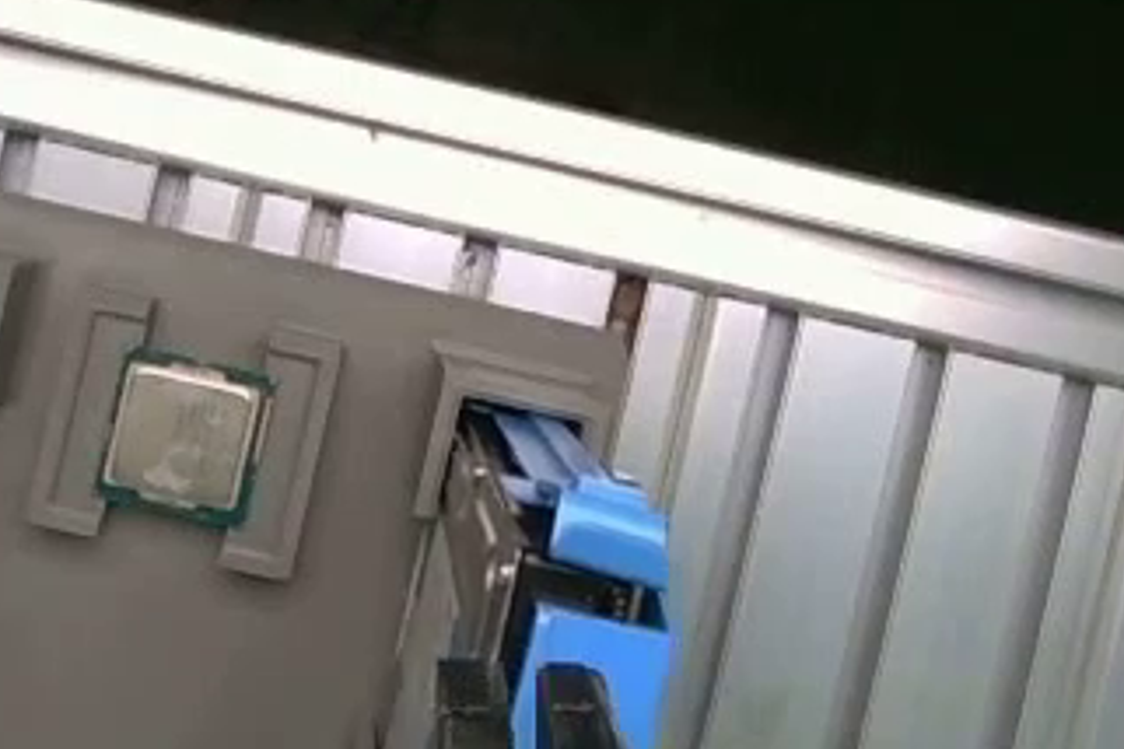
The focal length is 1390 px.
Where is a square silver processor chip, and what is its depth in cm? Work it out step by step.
Location: (190, 418)
Edge pixels: (113, 421), (253, 452)
Span in pixels = √((253 - 113)² + (452 - 421)²) = 143 px
Actual span ≈ 3.5 cm
Depth = focal length · actual span / span in pixels = 1390 · 3.5 / 143 = 34.0 cm
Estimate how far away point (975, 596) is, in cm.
35.8
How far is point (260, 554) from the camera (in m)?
0.334
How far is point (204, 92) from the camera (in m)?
0.355
